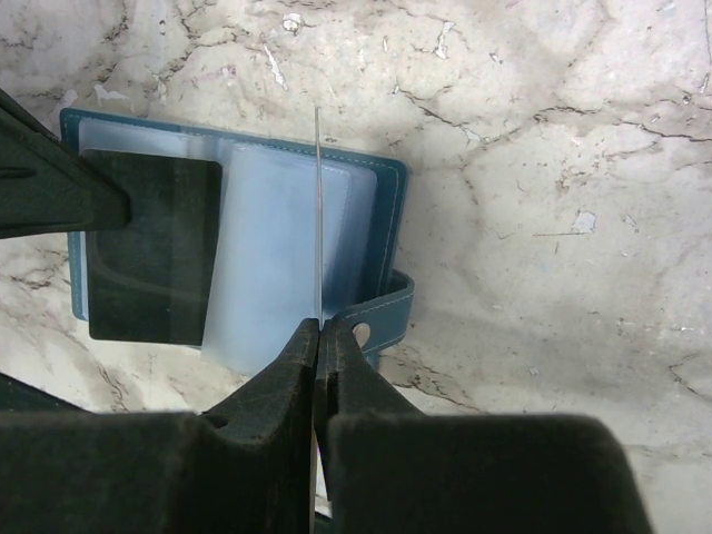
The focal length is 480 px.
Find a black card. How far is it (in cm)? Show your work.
Position in the image: (150, 247)
Edges: (134, 340), (150, 154)
Apparent size = √((150 − 134)² + (340 − 154)²) = 187 px
Actual size ≈ 8.5 cm
Distance from the camera = focal length × actual size / apparent size = 480 × 8.5 / 187 = 21.8 cm
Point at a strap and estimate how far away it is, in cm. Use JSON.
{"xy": [386, 313], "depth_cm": 16.8}
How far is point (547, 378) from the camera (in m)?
0.18
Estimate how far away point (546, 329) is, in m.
0.18
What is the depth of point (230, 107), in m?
0.20
